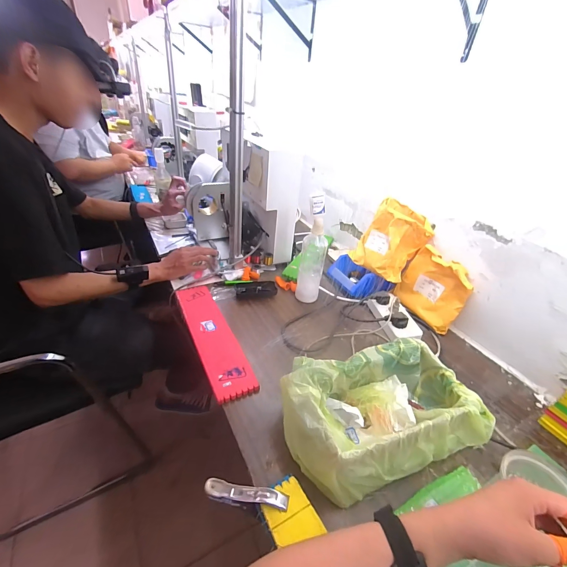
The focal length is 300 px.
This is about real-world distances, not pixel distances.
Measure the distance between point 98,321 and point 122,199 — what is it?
90.5cm

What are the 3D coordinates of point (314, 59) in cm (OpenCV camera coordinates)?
(10.6, -75.7, 100.3)

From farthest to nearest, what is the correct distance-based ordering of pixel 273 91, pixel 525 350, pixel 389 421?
pixel 273 91, pixel 525 350, pixel 389 421

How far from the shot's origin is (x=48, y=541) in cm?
85.1

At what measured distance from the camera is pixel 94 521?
0.888 metres

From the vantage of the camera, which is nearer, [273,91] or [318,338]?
[318,338]

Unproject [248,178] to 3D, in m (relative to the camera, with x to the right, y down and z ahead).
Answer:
(-0.097, -0.290, 0.822)

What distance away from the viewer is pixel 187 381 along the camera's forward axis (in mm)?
1121

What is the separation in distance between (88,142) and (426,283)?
143.8 cm

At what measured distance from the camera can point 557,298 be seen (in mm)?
545

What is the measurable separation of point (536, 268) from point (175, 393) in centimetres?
113.1

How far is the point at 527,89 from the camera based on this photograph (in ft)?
1.806

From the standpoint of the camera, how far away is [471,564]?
0.364 m

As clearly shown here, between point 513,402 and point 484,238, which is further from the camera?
point 484,238

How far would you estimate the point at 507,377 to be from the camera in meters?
0.620

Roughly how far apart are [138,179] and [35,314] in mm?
1067

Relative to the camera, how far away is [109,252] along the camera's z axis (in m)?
2.203

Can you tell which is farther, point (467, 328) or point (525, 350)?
point (467, 328)

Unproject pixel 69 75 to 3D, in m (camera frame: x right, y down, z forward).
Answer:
(-0.471, -0.460, 0.653)

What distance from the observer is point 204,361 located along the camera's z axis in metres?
0.578

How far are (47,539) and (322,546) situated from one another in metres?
1.016

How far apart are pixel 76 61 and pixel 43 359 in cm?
64.5

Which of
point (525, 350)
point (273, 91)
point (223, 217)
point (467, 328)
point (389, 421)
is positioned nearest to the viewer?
point (389, 421)
